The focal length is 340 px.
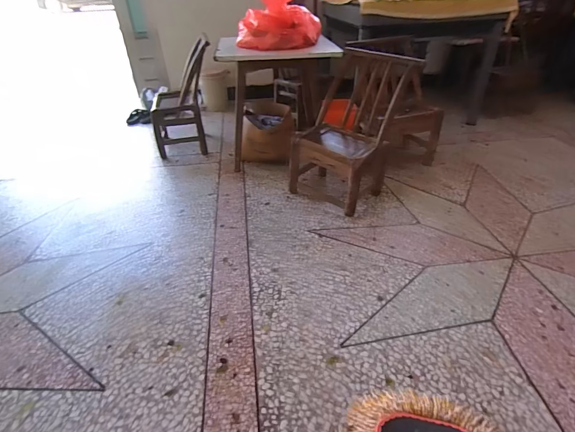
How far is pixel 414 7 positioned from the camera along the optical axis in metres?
2.05

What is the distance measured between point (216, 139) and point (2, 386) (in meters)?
1.76

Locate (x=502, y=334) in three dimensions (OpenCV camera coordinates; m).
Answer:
(0.666, 0.365, 1.050)

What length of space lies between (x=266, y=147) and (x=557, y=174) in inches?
64.92

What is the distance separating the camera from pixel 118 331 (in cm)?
112.7

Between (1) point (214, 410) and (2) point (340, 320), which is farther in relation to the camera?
(2) point (340, 320)

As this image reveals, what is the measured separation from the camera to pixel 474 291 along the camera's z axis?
1.19 metres

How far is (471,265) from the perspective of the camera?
1.30 metres

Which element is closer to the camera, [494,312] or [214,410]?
[214,410]

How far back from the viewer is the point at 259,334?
1068mm

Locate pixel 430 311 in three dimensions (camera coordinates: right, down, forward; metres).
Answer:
(0.476, 0.316, 1.128)

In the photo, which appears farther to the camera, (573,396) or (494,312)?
(494,312)

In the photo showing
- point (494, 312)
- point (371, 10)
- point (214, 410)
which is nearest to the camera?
point (214, 410)

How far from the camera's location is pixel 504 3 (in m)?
2.11

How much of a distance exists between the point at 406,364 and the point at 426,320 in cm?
19.1

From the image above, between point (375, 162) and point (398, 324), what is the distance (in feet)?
2.46

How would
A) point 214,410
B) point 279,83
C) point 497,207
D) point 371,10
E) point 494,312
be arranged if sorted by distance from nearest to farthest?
point 214,410
point 494,312
point 497,207
point 371,10
point 279,83

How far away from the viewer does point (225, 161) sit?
2.13 m

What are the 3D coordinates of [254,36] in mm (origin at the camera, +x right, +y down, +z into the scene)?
(-166, -910, 1719)

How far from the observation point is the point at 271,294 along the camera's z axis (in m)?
1.21

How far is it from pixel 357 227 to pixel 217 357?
83.0 centimetres

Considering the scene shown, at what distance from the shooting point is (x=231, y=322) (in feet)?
3.65

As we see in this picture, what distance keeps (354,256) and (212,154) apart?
1.31 metres
